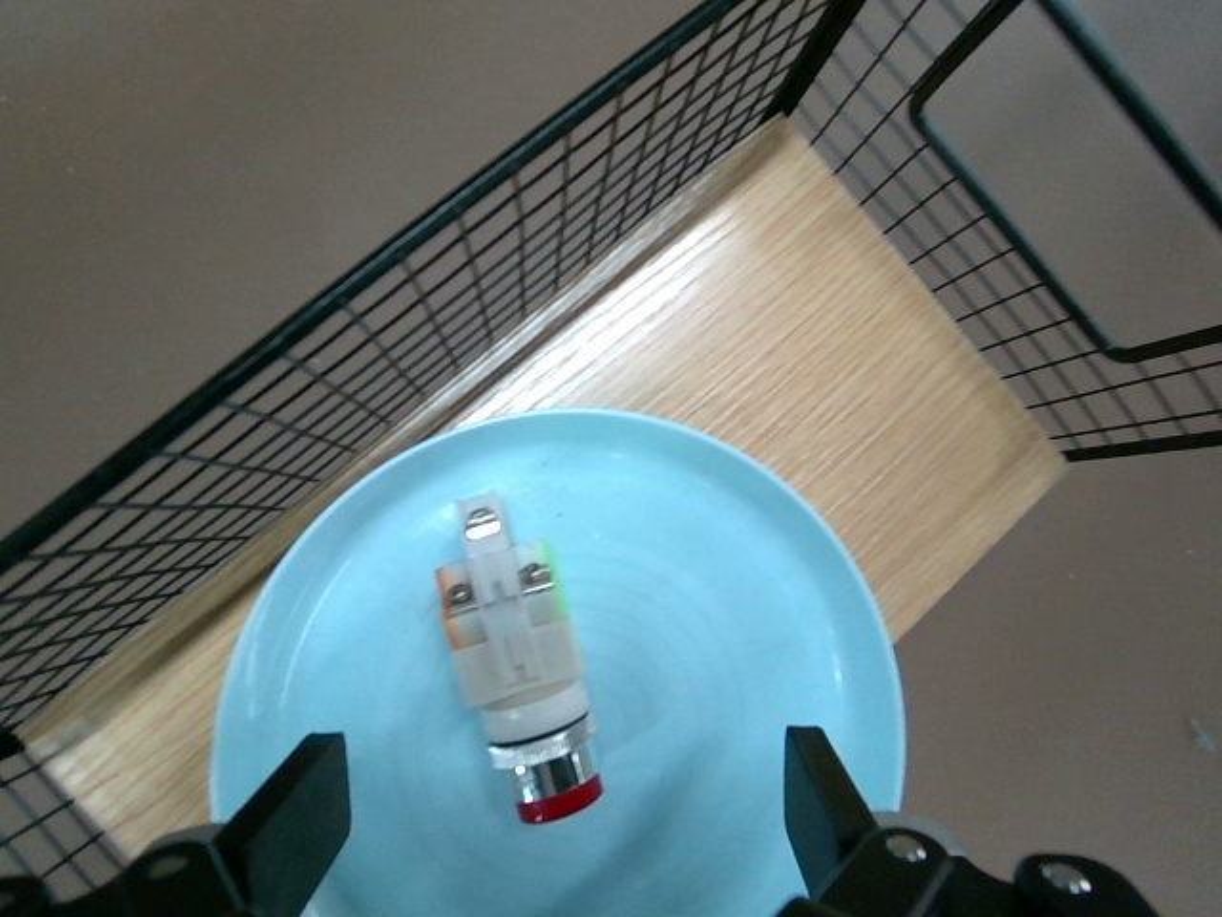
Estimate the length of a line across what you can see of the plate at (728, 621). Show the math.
Actual size ≈ 17.9 cm
Opposite edges: (231, 663), (894, 663)
Size in pixels = 894 − 231 = 663 px
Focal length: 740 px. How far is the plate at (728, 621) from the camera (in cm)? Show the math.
Distance = focal length × actual size ÷ size in pixels = 740 × 17.9 ÷ 663 = 20.0 cm
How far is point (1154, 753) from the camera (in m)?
0.422
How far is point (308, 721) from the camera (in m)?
0.198
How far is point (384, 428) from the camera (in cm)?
21.1
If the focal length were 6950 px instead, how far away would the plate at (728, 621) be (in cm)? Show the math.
Distance = focal length × actual size ÷ size in pixels = 6950 × 17.9 ÷ 663 = 187.6 cm
